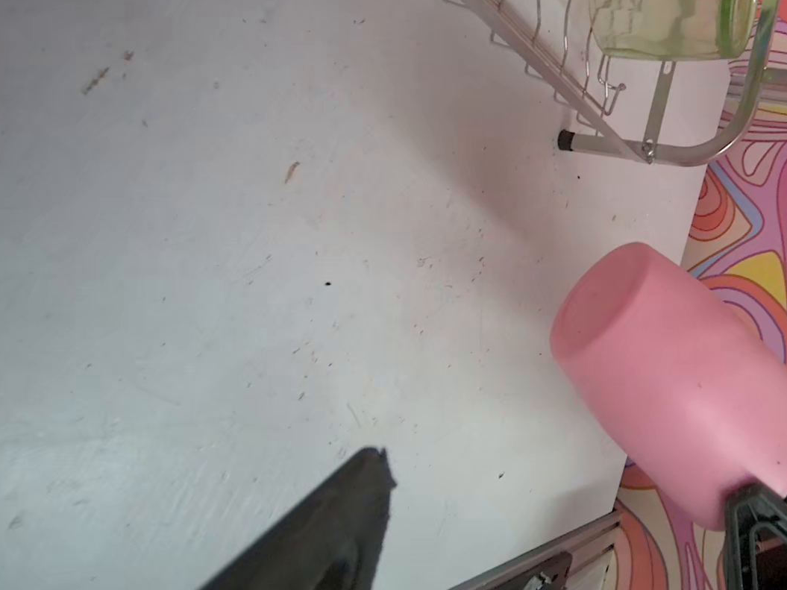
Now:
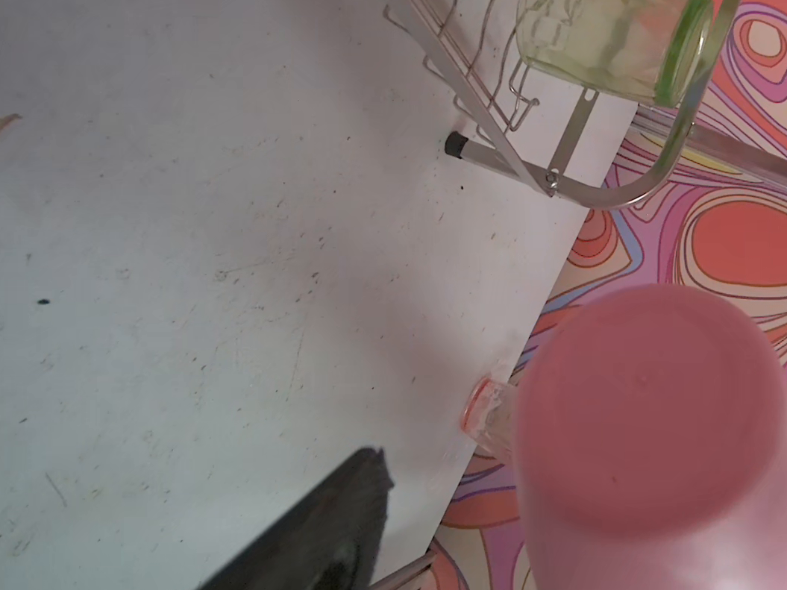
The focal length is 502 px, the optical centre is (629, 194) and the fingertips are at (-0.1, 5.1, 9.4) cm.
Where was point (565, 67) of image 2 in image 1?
[641, 48]
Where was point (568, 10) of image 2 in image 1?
out of view
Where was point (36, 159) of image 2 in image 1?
[310, 190]
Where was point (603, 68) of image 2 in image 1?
[673, 39]
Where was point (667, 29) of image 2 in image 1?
out of view
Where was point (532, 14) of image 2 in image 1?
[605, 11]
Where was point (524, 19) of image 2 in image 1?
[598, 17]
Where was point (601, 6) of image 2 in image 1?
out of view
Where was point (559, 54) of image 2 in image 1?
[634, 38]
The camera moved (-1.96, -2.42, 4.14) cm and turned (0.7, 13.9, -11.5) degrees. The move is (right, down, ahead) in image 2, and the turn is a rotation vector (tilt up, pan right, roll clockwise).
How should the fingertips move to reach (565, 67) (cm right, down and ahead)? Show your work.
In image 1: (641, 48)
Lens distortion: small, but non-square pixels can throw off triangulation
Depth ~ 28.3 cm
Right of the camera ~ -3.6 cm
Down from the camera ~ -6.7 cm
From the fingertips = (right, down, depth) - fingertips = (-3.6, -6.7, 28.3) - (-0.1, 5.1, 9.4) = (-3.5, -11.8, 18.9) cm
Between the fingers? no
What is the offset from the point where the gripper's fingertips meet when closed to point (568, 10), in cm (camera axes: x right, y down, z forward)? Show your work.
In image 1: out of view, so can't triangulate
Depth ~ 26.1 cm
Right of the camera ~ -3.2 cm
Down from the camera ~ -9.0 cm
From the fingertips = (right, down, depth) - fingertips = (-3.2, -9.0, 26.1) - (-0.1, 5.1, 9.4) = (-3.1, -14.1, 16.7) cm
Between the fingers? no
